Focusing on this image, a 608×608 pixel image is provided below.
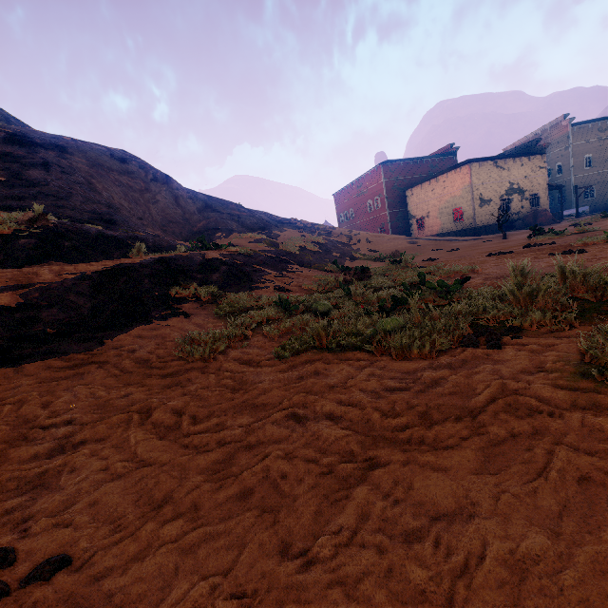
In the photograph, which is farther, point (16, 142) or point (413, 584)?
point (16, 142)

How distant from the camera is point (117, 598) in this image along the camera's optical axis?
1098 mm

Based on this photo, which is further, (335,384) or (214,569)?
(335,384)

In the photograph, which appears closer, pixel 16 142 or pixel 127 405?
pixel 127 405

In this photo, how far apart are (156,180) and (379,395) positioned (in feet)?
71.8

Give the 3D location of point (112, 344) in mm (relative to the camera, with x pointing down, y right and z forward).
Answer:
(594, -2814, 4469)

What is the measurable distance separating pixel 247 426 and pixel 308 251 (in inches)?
578

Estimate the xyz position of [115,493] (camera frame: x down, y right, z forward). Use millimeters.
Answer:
(1023, -1018, 1641)

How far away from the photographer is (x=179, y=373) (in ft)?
11.3

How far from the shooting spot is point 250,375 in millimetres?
3078

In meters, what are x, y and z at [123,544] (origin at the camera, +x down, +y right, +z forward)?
(1.03, -0.77, 1.30)

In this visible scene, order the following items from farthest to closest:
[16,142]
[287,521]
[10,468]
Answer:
1. [16,142]
2. [10,468]
3. [287,521]

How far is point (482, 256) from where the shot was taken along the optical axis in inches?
404

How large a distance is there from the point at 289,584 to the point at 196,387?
2207 millimetres

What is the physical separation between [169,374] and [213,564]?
8.48ft

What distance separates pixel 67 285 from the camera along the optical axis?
5.26 metres

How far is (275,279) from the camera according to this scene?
9.12m

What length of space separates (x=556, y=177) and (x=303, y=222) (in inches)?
1534

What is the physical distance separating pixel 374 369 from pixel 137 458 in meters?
1.89

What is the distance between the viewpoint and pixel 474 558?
101cm

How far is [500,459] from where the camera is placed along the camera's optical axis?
4.68ft

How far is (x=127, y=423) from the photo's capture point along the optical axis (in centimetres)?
244

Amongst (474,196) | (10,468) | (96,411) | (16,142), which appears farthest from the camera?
(474,196)
